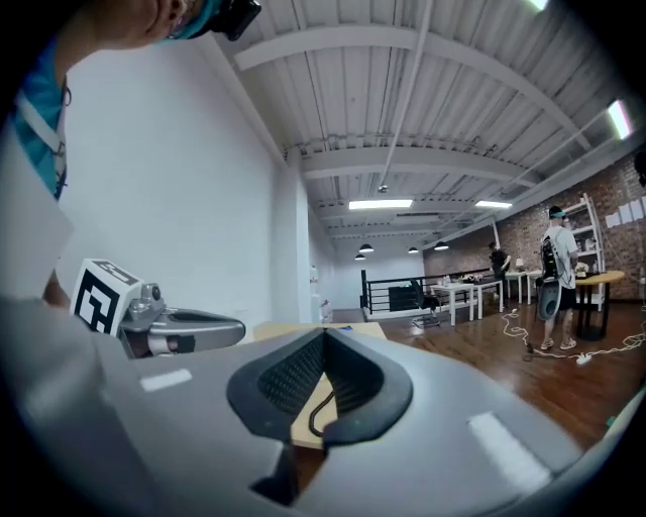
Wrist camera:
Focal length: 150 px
What's the straight distance from point (x=430, y=343) over to point (x=401, y=185) (feet)? Reply in plain English. -> About 10.2ft, straight-line.
Verify: point (x=352, y=176) has smaller depth from the camera than point (x=221, y=187). (yes/no) -> No
Which has the lower depth value, point (x=401, y=185) or point (x=430, y=343)? Reply in plain English. -> It's point (x=430, y=343).
What's the distance from my viewpoint to point (x=452, y=270) (feet)? Reply in plain English. -> It's about 14.0ft away.
